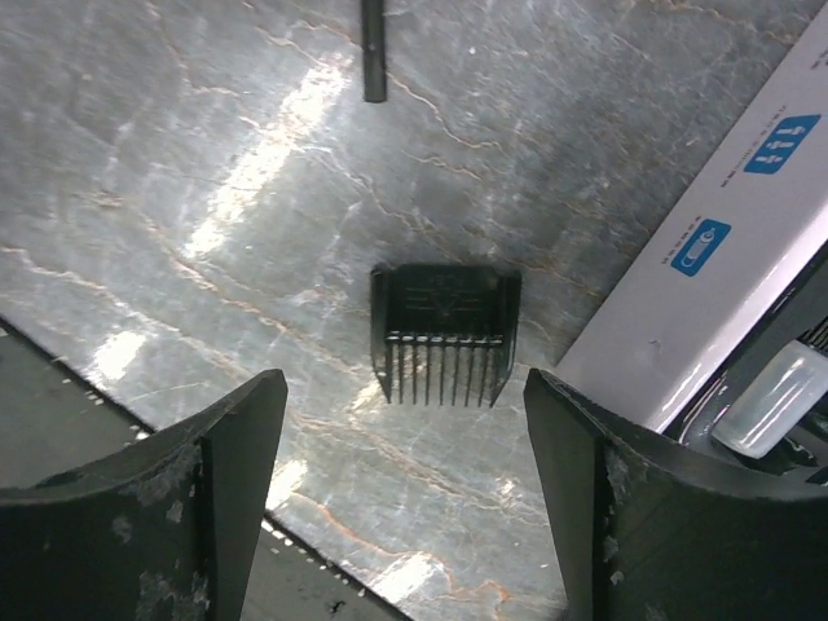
Starting at the small bottle at pixel (x=789, y=387) and applying the offset to the black comb guard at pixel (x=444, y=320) twice, on which side of the black comb guard do you land, right or left?
left
If this photo were turned upside down, would the black comb guard show up to the right or left of the small bottle at pixel (x=789, y=387)?
right
